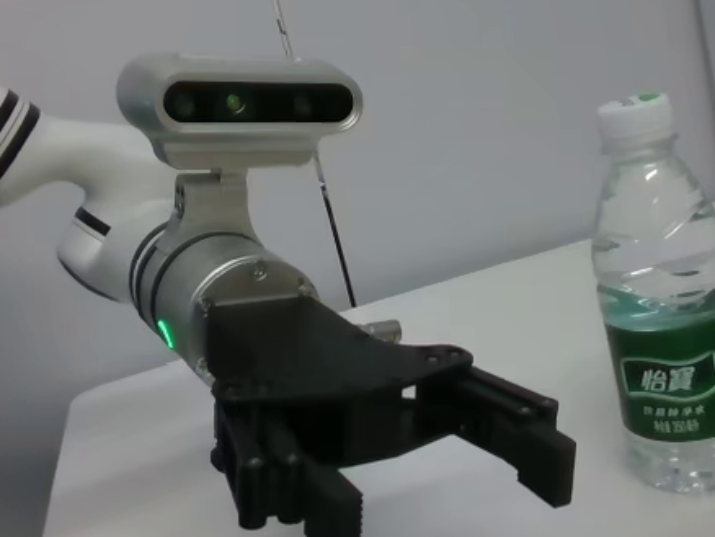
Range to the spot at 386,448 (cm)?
31.6
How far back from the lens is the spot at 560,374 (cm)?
60.6
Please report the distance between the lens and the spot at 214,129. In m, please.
0.374
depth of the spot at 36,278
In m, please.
0.790
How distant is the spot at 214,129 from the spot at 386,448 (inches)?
5.5
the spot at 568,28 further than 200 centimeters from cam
no
